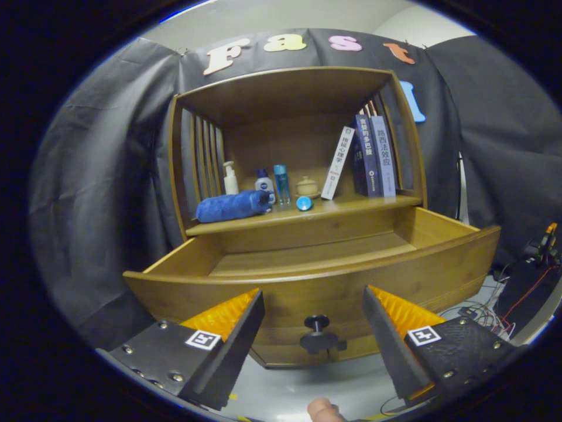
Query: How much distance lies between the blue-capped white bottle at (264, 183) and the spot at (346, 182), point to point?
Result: ~27.0 centimetres
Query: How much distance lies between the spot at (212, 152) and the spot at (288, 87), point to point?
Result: ~35.1 centimetres
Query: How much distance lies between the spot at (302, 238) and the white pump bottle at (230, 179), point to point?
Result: ~29.9 centimetres
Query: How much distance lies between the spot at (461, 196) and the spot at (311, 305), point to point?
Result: ~108.9 centimetres
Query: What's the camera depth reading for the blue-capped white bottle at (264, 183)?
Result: ~58.0 centimetres
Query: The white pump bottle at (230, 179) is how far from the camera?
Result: ~57.3 centimetres
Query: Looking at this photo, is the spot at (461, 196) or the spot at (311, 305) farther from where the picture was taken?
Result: the spot at (461, 196)
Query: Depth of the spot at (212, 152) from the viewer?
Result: ~61.1 centimetres
